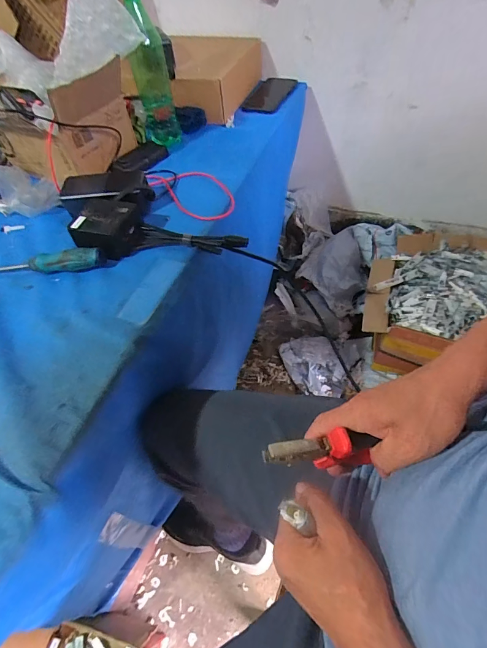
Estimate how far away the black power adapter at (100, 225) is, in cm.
50.0
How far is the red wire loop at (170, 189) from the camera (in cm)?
59.1
